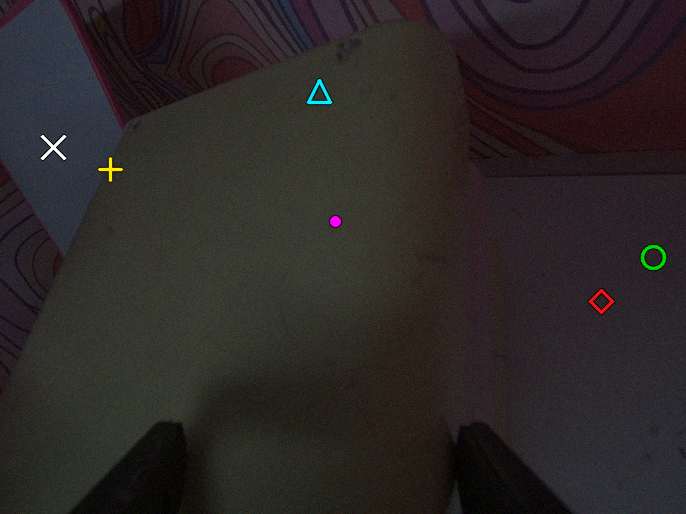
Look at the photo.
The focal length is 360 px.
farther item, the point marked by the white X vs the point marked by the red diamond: the point marked by the white X
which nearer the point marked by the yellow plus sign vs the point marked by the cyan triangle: the point marked by the cyan triangle
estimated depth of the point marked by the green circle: 268 mm
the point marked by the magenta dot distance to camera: 109 mm
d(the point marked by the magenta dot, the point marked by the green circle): 276 mm
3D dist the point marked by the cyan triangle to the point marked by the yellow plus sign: 138 mm
